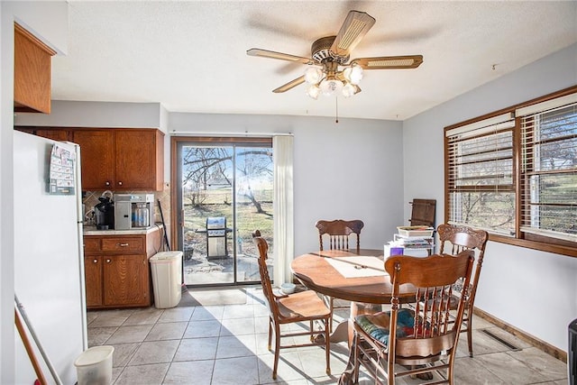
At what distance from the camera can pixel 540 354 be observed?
227 centimetres

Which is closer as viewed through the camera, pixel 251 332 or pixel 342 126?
pixel 251 332

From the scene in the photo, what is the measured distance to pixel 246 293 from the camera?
3744mm

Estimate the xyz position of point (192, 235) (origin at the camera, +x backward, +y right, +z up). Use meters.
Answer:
(-3.99, -1.40, -0.63)

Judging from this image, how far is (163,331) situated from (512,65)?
4.14 m

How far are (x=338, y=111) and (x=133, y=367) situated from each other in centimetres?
364

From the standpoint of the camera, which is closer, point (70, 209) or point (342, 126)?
point (70, 209)

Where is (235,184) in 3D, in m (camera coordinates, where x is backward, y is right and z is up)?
(-4.02, -0.77, 0.12)

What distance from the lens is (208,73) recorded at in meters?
2.60

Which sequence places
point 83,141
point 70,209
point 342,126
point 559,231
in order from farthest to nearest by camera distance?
point 342,126
point 83,141
point 559,231
point 70,209

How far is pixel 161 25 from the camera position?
1.84m

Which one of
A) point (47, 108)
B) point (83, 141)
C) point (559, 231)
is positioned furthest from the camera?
point (83, 141)

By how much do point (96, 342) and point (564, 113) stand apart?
4.50 m

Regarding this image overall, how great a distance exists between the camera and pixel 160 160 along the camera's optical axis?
142 inches

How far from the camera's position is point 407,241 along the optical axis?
85.0 inches

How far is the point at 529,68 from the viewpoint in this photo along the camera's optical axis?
7.96ft

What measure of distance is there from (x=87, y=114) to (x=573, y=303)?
517 centimetres

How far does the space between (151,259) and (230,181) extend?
4.74 ft

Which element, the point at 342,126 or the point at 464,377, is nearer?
the point at 464,377

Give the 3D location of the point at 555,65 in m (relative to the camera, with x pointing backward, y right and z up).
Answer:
(-2.23, 2.17, 1.03)

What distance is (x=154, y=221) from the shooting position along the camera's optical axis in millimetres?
3719

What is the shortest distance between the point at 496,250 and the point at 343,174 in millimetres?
2080

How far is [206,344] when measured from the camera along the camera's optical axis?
8.23ft
